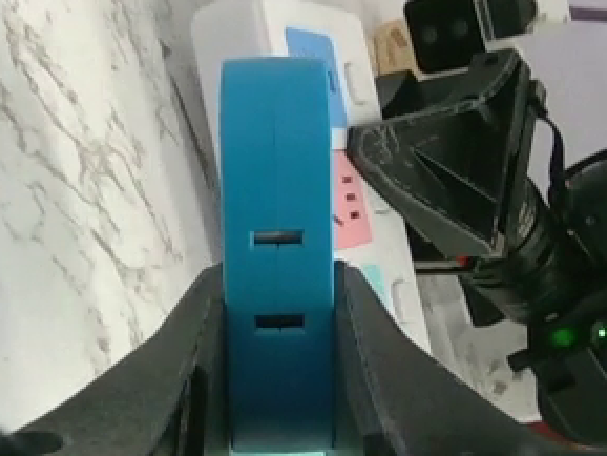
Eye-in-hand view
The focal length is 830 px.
Out of point column 461, row 305 and point column 423, row 53, the one further from the camera is point column 461, row 305.
The camera is separated from point column 414, row 246 by 35 cm.
The camera sees point column 72, row 219 at a depth of 21 cm.
Point column 461, row 305 lies at a distance from point column 162, row 202 of about 37 cm.
